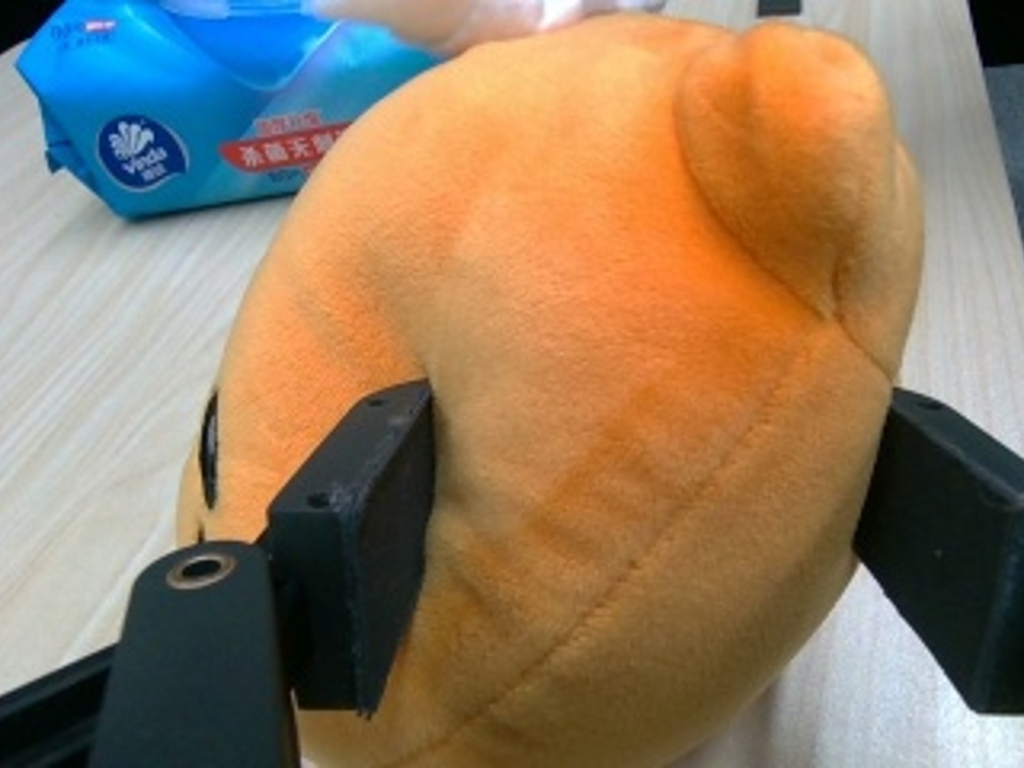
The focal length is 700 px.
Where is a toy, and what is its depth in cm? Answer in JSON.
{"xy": [593, 398], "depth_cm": 7.6}
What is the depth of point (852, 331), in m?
0.077
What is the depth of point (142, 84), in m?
0.252
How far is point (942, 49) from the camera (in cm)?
29.2
